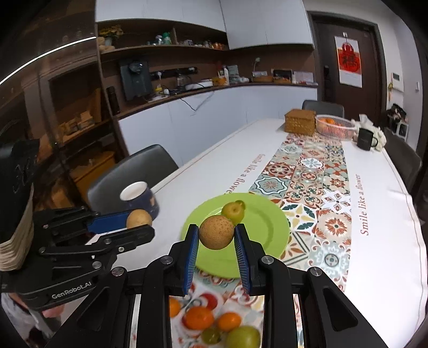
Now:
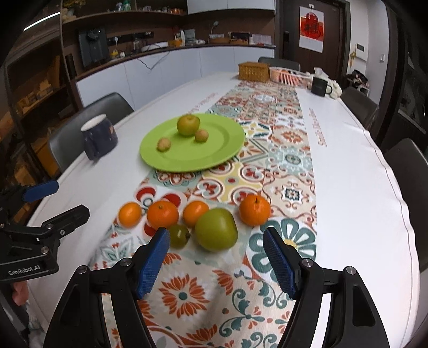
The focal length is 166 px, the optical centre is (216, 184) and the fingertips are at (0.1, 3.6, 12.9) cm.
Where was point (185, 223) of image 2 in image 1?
[218, 327]
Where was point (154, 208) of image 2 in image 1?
[193, 315]
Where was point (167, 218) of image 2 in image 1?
[203, 323]
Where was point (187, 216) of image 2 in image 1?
[221, 325]
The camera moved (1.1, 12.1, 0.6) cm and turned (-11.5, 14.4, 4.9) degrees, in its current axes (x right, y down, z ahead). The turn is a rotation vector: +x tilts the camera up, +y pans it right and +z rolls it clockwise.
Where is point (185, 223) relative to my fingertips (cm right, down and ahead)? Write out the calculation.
In image 1: (218, 327)
Lens distortion: too large to triangulate
Estimated depth ~ 19.8 cm
Right of the camera ~ -3.8 cm
Down from the camera ~ 4.8 cm
From the fingertips = (right, down, depth) - fingertips = (-3.8, 4.8, 19.8) - (0.1, 3.6, 12.9) = (-3.9, 1.2, 6.9) cm
Would the fingertips close on that exact spot? no
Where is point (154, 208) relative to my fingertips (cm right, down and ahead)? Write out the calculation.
In image 1: (193, 315)
Lens distortion: too large to triangulate
Estimated depth ~ 19.2 cm
Right of the camera ~ -7.6 cm
Down from the camera ~ 3.0 cm
From the fingertips = (right, down, depth) - fingertips = (-7.6, 3.0, 19.2) - (0.1, 3.6, 12.9) = (-7.7, -0.6, 6.3) cm
Would the fingertips close on that exact spot? no
